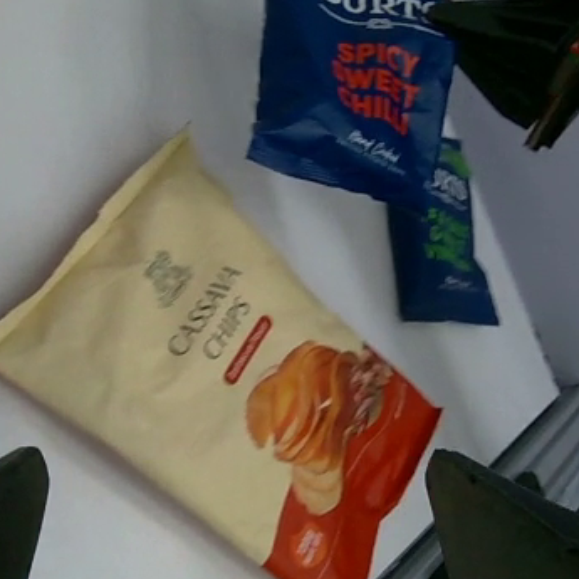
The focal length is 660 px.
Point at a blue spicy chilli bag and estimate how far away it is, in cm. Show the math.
Location: (356, 67)
Edges: (260, 74), (447, 94)
Size in the image = √((447 − 260)² + (94 − 74)²) = 188 px
True size ≈ 10.9 cm
Depth = focal length × true size ÷ size in the image = 660 × 10.9 ÷ 188 = 38.3 cm
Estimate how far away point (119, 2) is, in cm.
43.0
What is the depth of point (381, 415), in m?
0.444
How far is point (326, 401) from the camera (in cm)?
40.5
